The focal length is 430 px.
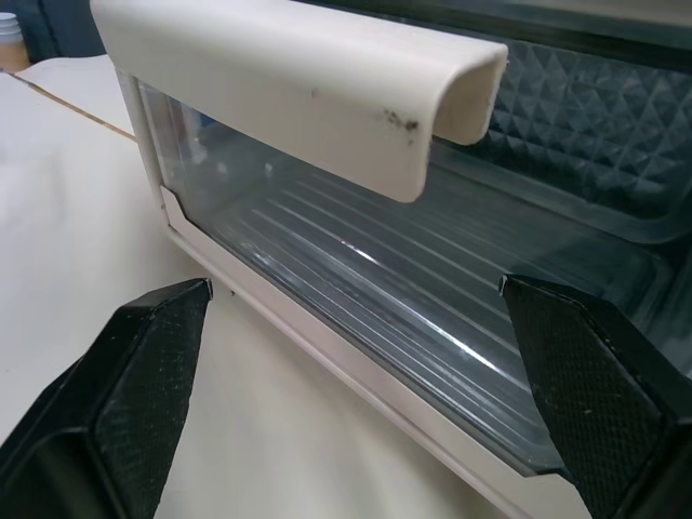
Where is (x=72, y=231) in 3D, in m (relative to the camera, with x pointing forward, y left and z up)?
(0.319, 0.200, 0.020)

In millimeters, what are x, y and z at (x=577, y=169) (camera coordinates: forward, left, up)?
(255, -144, 53)

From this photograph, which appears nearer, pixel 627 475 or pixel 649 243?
pixel 627 475

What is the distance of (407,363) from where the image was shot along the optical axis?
0.611ft

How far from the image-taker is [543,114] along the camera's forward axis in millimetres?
254

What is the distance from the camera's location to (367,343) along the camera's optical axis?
7.17 inches

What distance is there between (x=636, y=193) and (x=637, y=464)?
0.230m

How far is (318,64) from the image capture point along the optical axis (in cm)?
8.7

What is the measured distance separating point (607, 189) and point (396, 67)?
22.6 centimetres

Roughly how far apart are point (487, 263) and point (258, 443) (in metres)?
0.160

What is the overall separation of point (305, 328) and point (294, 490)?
0.232 ft

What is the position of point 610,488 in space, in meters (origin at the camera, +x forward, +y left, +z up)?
(0.064, -0.041, -0.035)

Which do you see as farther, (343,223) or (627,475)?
(343,223)

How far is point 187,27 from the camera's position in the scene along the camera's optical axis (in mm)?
116

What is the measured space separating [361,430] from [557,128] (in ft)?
0.676

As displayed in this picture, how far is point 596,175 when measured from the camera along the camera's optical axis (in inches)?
9.84

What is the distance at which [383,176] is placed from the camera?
0.086 metres

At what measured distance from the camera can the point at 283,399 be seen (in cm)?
21.9

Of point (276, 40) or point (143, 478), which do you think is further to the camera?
point (276, 40)

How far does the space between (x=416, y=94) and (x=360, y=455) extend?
0.563 ft

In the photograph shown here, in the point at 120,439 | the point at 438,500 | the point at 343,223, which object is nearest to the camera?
the point at 120,439

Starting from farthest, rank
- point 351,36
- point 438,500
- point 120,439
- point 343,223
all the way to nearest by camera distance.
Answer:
point 343,223 → point 438,500 → point 351,36 → point 120,439

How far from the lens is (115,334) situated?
0.226ft
